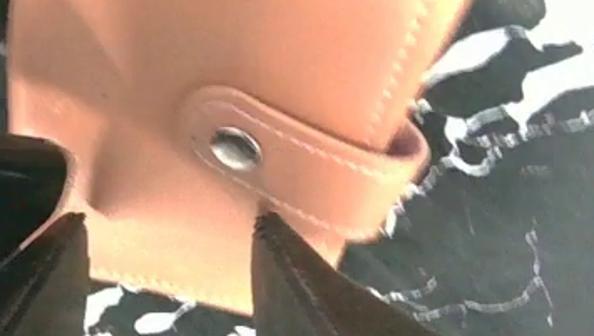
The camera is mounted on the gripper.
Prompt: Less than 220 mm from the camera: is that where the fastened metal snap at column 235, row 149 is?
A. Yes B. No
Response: A

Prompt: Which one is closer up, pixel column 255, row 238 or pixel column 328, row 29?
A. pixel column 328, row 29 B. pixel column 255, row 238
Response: A

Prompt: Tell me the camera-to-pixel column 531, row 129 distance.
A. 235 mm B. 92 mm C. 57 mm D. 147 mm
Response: D

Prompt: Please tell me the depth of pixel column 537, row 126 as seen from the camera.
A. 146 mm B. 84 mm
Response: A

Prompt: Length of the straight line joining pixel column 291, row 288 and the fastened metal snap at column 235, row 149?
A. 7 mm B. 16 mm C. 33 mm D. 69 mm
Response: C

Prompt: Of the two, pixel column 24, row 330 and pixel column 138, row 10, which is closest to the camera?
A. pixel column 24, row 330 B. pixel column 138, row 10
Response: A

